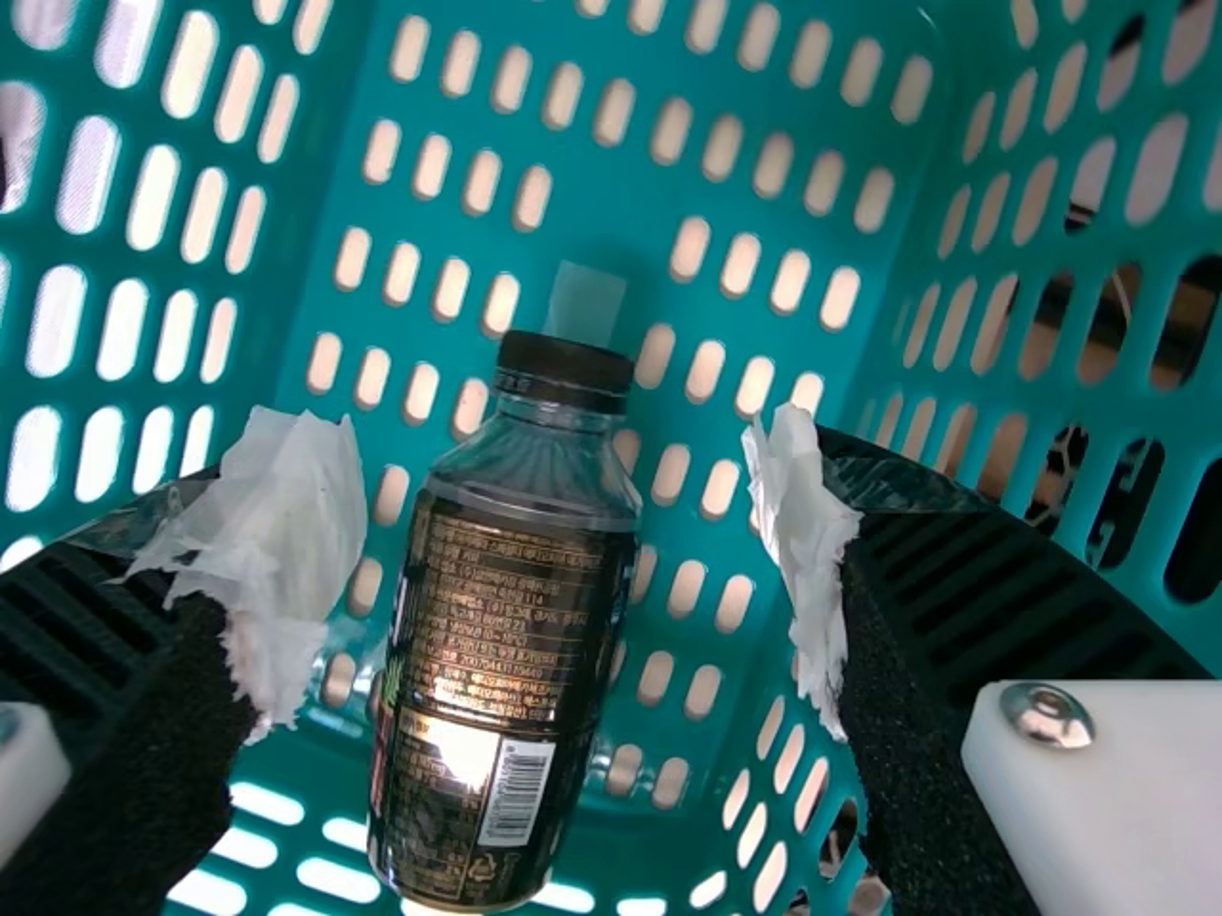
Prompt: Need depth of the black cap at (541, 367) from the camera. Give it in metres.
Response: approximately 0.205 m

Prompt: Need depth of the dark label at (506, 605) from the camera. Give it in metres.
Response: approximately 0.197 m

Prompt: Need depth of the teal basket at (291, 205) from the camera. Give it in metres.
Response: approximately 0.234 m

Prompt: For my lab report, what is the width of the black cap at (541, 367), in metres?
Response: approximately 0.017 m

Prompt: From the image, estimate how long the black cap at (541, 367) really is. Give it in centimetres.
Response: approximately 3.8 cm

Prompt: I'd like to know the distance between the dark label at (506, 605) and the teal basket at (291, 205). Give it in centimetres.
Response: approximately 14.5 cm

